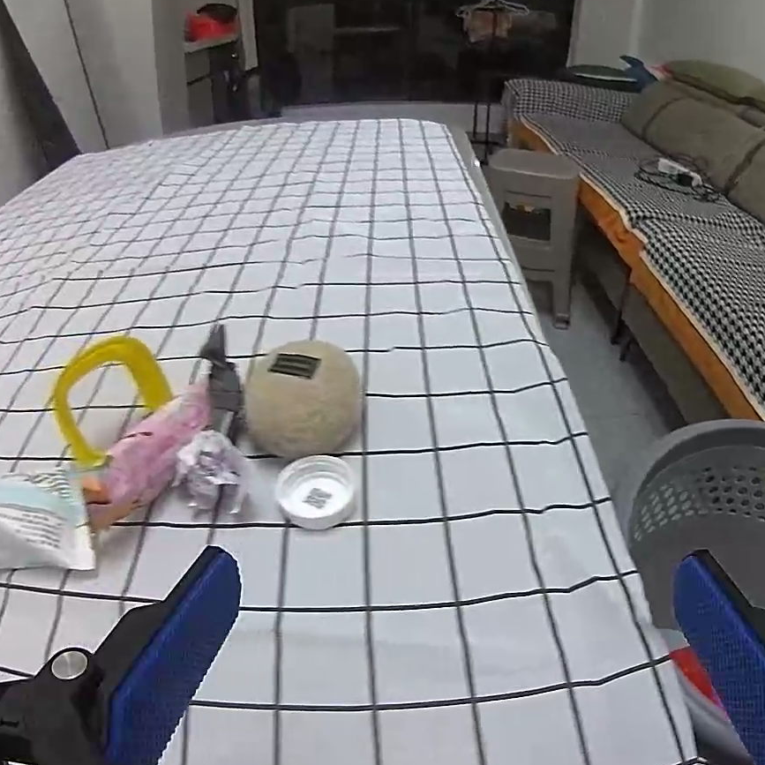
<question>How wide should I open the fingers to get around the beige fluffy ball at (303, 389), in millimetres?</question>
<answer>63 millimetres</answer>
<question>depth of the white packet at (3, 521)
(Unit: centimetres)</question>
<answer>19.1 centimetres</answer>
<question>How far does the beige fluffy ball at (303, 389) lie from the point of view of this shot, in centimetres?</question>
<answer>27.1 centimetres</answer>
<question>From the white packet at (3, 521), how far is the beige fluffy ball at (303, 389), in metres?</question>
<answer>0.176 metres</answer>
